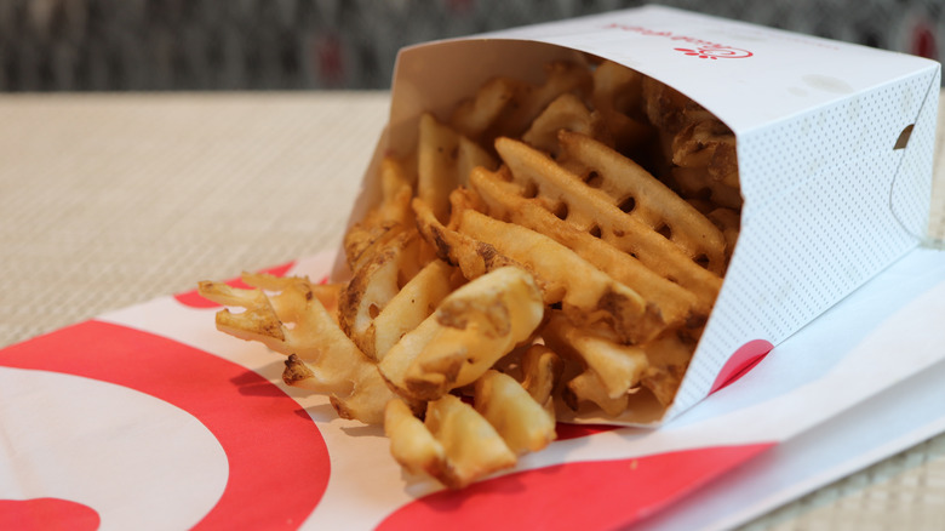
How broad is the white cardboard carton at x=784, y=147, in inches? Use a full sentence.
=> The width across the white cardboard carton at x=784, y=147 works out to 3.6 inches.
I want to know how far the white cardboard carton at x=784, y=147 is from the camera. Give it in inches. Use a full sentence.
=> The camera is separated from the white cardboard carton at x=784, y=147 by 11.7 inches.
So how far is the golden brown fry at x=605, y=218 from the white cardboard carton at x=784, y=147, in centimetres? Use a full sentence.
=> The direct distance between the golden brown fry at x=605, y=218 and the white cardboard carton at x=784, y=147 works out to 4.3 centimetres.
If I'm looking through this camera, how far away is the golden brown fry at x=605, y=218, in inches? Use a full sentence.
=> Looking through the camera, the golden brown fry at x=605, y=218 is about 12.4 inches away.
